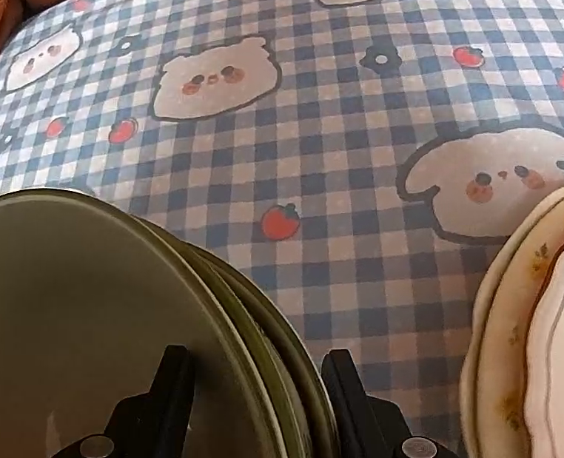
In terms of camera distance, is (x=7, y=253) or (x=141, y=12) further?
(x=141, y=12)

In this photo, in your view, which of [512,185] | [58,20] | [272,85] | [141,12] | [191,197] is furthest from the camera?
[58,20]

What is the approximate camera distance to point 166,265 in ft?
0.307

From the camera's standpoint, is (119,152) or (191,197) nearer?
(191,197)

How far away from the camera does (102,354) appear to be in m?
0.123

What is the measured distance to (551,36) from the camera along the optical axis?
0.934 feet

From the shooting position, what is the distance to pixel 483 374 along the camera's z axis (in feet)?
0.556

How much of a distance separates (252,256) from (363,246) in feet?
0.207

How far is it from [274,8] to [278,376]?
34.6 centimetres

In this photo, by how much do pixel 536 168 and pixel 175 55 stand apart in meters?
0.287

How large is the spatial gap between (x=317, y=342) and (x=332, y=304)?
0.071ft

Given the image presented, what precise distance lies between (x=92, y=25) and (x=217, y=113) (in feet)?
0.713

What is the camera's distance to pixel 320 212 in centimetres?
26.4

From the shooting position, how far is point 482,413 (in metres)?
0.163

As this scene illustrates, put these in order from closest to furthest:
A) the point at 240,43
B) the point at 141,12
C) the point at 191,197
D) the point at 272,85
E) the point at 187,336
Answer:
the point at 187,336 → the point at 191,197 → the point at 272,85 → the point at 240,43 → the point at 141,12

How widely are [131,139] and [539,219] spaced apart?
0.276 m

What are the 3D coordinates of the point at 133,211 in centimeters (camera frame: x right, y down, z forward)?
(-9.9, -1.2, 29.6)

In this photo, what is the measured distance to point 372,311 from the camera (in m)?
0.233

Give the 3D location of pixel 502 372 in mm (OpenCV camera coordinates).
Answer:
(92, 58, 166)

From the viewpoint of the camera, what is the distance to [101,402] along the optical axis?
4.90 inches

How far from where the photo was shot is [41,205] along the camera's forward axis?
9.9 centimetres

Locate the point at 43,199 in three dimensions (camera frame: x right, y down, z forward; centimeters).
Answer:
(-5.6, -0.7, 9.7)

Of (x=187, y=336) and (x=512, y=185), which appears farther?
(x=512, y=185)
